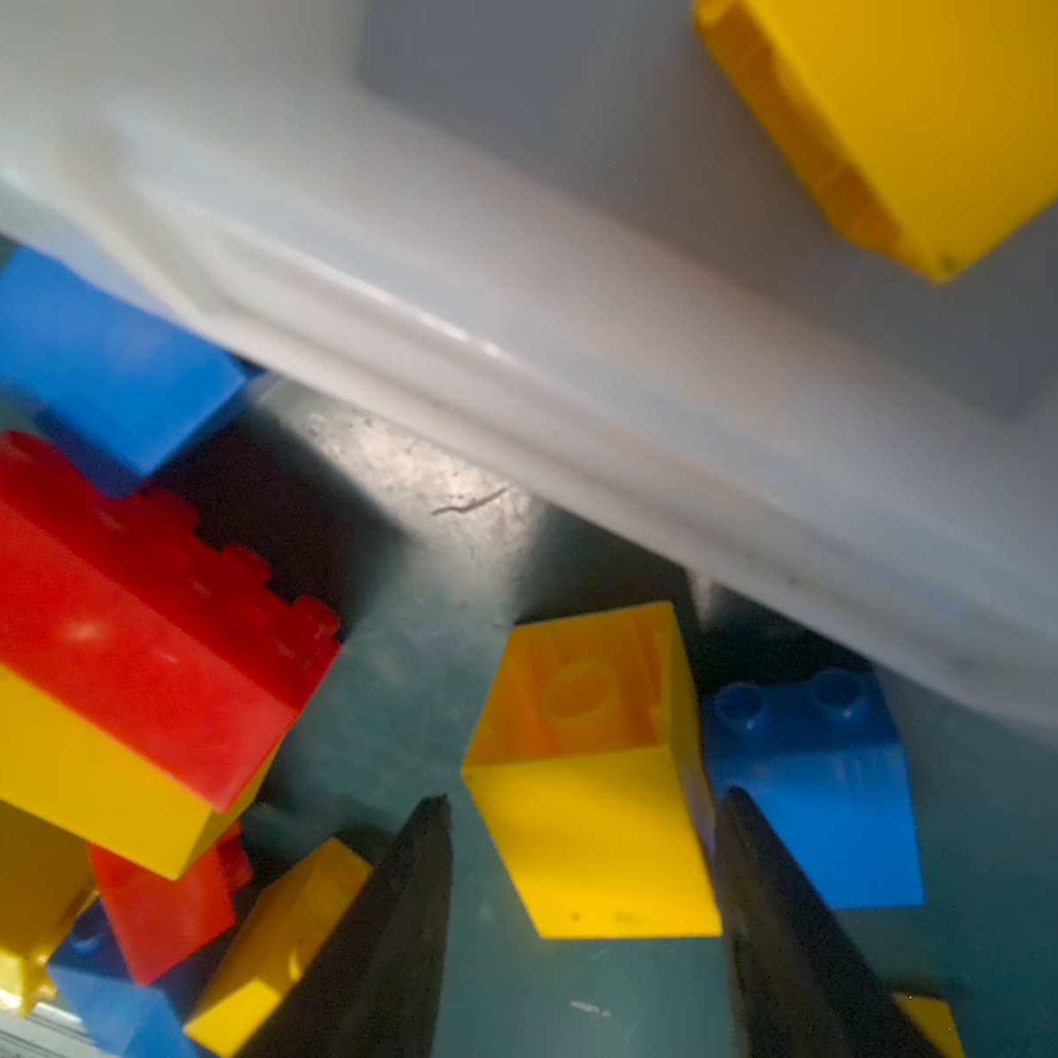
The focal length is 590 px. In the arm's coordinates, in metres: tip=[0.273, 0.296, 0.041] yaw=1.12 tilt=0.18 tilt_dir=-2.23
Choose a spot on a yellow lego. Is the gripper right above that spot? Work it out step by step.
Yellow lego: pixel (592, 778)
Going straight down, the gripper lands at: (562, 830)
Error right in the picture: about 0.005 m
Error up in the picture: about 0.015 m
Picture right, in the arm's axes = (cos(yaw), sin(yaw)) = (cos(1.12), sin(1.12)) = (0.436, 0.900)
Picture up, in the arm's axes = (-sin(yaw), cos(yaw)) = (-0.900, 0.436)
Move = error right * picture right + error up * picture up = 0.005 * (0.436, 0.900) + 0.015 * (-0.900, 0.436) = (-0.011, 0.011) m
New position = tip + move = (0.273, 0.296) + (-0.011, 0.011) = (0.262, 0.307) m
Length of the move = sqrt((-0.011)^2 + 0.011^2) = 0.016 m
Lined up (within 0.02 m)? 0.016 < 0.02, so yes
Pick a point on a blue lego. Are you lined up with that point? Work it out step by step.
Blue lego: pixel (819, 787)
Going straight down, the gripper lands at: (562, 830)
Error right in the picture: about 0.042 m
Error up in the picture: about 0.001 m
Picture right, in the arm's axes = (cos(yaw), sin(yaw)) = (cos(1.12), sin(1.12)) = (0.436, 0.900)
Picture up, in the arm's axes = (-sin(yaw), cos(yaw)) = (-0.900, 0.436)
Move = error right * picture right + error up * picture up = 0.042 * (0.436, 0.900) + 0.001 * (-0.900, 0.436) = (0.017, 0.038) m
New position = tip + move = (0.273, 0.296) + (0.017, 0.038) = (0.290, 0.334) m
Length of the move = sqrt(0.017^2 + 0.038^2) = 0.042 m
Lined up (within 0.02 m)? 0.042 >= 0.02, so no
